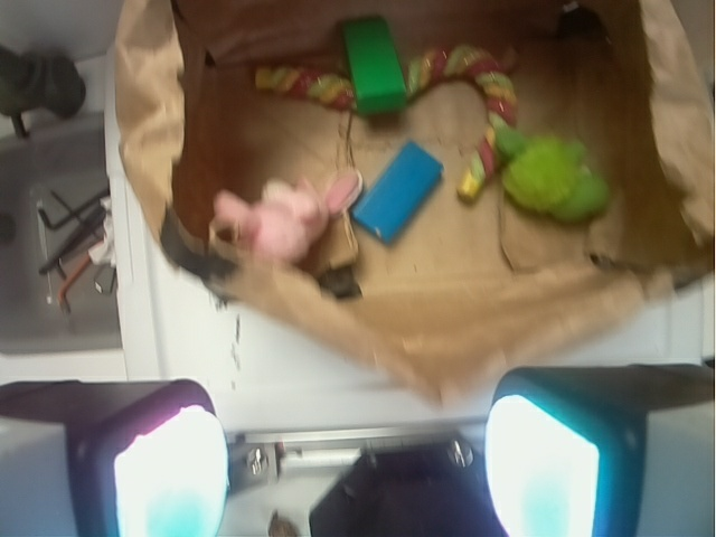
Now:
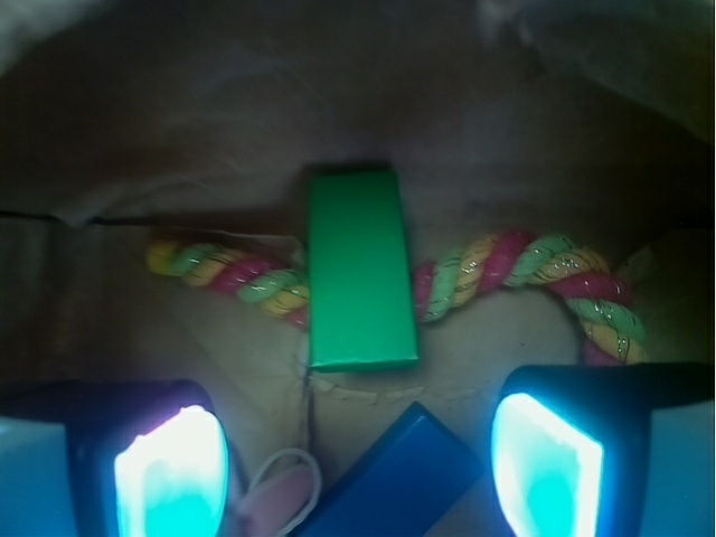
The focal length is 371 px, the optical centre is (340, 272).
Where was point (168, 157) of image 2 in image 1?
[269, 15]
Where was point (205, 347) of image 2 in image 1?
[287, 130]
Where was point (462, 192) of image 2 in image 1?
[418, 32]
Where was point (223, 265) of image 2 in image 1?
[298, 75]
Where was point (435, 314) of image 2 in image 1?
[411, 91]
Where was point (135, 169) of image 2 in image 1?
[252, 22]
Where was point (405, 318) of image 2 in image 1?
[397, 74]
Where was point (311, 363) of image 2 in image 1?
[357, 96]
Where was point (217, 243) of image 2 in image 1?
[292, 66]
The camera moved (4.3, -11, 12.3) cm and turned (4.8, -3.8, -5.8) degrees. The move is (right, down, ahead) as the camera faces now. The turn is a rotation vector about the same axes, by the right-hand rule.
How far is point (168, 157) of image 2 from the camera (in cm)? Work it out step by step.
Same point in image 1: (269, 15)
Lens distortion: too large to triangulate
Depth by eye ≈ 11.8 cm
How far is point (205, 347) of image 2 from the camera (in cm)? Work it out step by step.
Same point in image 1: (287, 130)
Lens distortion: small
Corrected for the turn = (287, 130) rotated by (-4.8, 3.8, 5.8) degrees = (326, 162)
Disparity in y = 162 − 347 = -185 px
Pixels from centre = 162 − 272 = -110 px
Depth = (focal length × move down − pixels from centre × move ahead) ÷ disparity = (371 × (-11) − (-110) × 12.3) ÷ (-185) = (-4081 − (-1353)) ÷ (-185) = -2728 ÷ (-185) = 14.7 cm
